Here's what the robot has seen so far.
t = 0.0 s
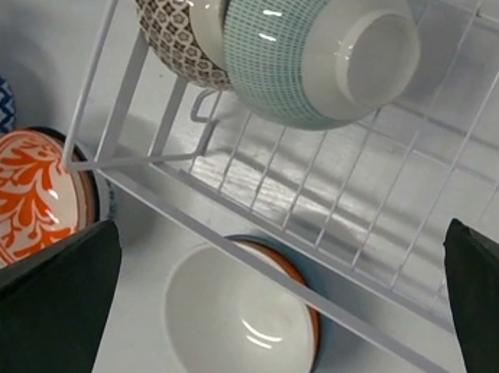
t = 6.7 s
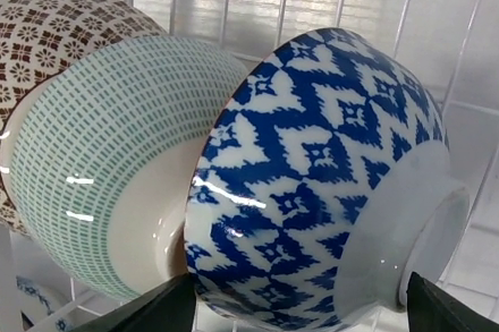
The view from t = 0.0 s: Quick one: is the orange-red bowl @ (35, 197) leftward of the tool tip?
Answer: yes
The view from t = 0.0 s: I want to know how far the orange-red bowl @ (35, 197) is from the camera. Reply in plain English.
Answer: I'd say 48.0 cm.
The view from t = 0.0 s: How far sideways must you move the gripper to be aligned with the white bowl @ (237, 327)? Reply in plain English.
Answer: Something like 4.1 cm to the left.
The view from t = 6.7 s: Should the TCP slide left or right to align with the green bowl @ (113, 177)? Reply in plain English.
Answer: For the green bowl @ (113, 177), it's left.
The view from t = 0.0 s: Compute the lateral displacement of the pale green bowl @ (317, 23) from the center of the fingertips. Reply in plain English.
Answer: 1.3 cm to the right, more or less.
